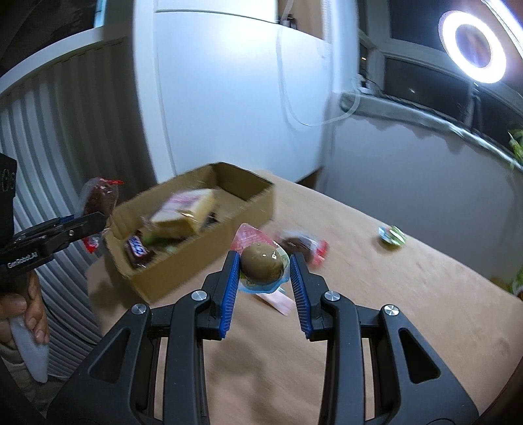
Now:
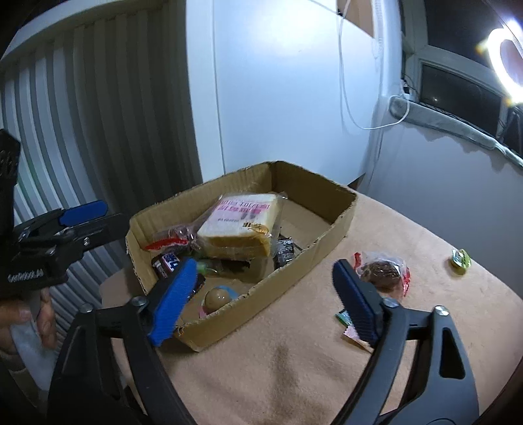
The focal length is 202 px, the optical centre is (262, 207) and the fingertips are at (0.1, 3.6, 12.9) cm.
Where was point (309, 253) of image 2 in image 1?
[223, 229]
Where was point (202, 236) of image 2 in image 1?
[153, 222]
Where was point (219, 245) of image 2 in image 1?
[164, 227]
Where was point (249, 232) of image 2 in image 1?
[181, 216]
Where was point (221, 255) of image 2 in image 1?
[166, 235]
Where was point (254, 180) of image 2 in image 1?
[200, 180]
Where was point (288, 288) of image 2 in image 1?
[215, 257]
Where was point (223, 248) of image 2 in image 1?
[166, 230]
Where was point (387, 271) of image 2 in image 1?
[298, 244]
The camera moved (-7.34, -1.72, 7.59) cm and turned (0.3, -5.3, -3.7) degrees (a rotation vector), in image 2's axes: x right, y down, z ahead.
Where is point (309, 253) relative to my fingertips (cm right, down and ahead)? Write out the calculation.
Same point in image 1: (223, 229)
Lens distortion: small
Without the rotation = (223, 229) rotated by (-0.3, 5.3, 3.7) degrees = (241, 228)
Disparity in x = 241 − 309 = -68 px
Pixels from centre = 241 − 262 = -21 px
Depth = (focal length × move right − pixels from centre × move ahead) / disparity = (202 × (-7.34) − (-21) × 7.59) / (-68) = (-1482.68 − (-159.39)) / (-68) = -1323.29 / (-68) = 19.5 cm
Right of the camera ≈ 4.7 cm
Down from the camera ≈ 4.6 cm
From the fingertips = (right, down, depth) − fingertips = (4.7, 4.6, 19.5) − (0.1, 3.6, 12.9) = (4.6, 1.0, 6.6) cm
Would the fingertips close on that exact spot? no
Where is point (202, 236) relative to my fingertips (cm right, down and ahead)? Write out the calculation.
Same point in image 1: (153, 222)
Lens distortion: too large to triangulate
Depth ≈ 21.0 cm
Right of the camera ≈ -6.4 cm
Down from the camera ≈ 3.1 cm
From the fingertips = (right, down, depth) − fingertips = (-6.4, 3.1, 21.0) − (0.1, 3.6, 12.9) = (-6.5, -0.5, 8.1) cm
Would the fingertips close on that exact spot? no
